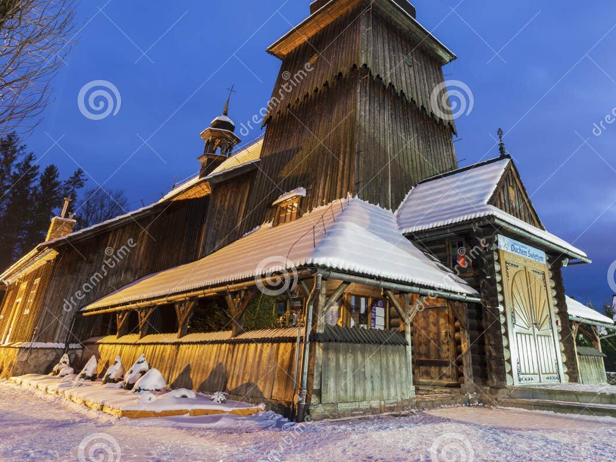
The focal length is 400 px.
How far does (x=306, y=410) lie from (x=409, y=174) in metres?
9.59

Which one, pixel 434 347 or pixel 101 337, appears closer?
pixel 434 347

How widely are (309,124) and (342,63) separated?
2675 mm

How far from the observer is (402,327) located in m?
10.0

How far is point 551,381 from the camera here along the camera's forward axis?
11.1 m

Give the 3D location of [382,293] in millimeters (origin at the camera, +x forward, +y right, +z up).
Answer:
(10657, 2055, -1646)

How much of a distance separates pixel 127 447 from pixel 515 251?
10465 mm

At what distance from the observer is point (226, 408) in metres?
8.18

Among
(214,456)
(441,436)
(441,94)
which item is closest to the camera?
(214,456)

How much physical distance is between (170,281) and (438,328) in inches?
342

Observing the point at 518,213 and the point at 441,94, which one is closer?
the point at 518,213

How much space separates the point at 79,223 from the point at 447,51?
1581 inches

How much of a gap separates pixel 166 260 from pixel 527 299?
15.5 metres

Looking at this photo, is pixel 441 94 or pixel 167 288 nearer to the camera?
pixel 167 288

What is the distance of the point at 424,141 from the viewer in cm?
1557

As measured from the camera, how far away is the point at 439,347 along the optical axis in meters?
11.7

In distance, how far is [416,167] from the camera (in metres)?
14.9

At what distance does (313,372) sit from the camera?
306 inches

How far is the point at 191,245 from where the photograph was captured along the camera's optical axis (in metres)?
18.7

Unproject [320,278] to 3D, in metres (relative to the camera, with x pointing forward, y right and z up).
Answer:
(7.90, 0.30, -0.89)

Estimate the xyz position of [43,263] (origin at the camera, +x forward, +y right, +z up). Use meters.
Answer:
(22.37, -13.02, -1.46)

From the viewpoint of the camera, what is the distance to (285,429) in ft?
22.4

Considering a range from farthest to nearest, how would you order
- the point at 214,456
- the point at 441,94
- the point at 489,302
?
the point at 441,94
the point at 489,302
the point at 214,456
